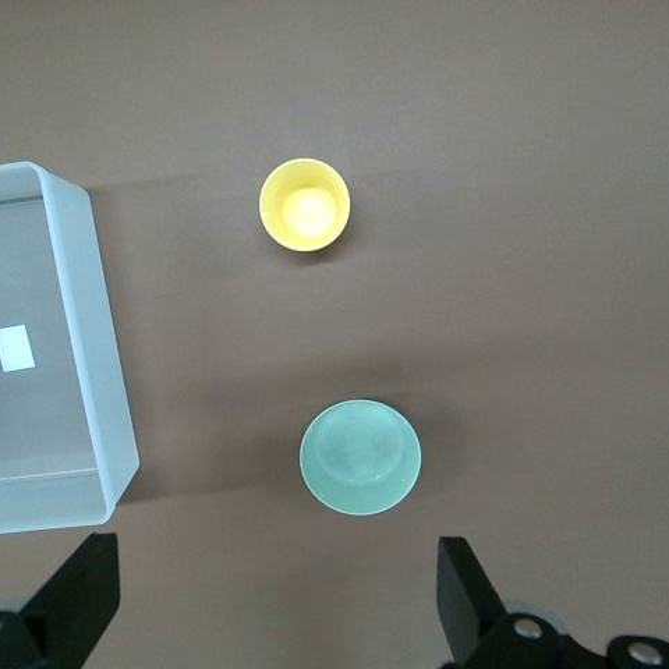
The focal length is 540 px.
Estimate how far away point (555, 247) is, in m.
0.532
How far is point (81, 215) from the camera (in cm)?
51.1
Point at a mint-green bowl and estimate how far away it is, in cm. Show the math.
Pixel: (361, 453)
Edges: (300, 457), (420, 457)
Apparent size = 420 - 300 = 120 px
Physical size: about 12.2 cm
Distance = focal length * physical size / apparent size = 540 * 12.2 / 120 = 54.9 cm
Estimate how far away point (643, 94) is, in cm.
50.6
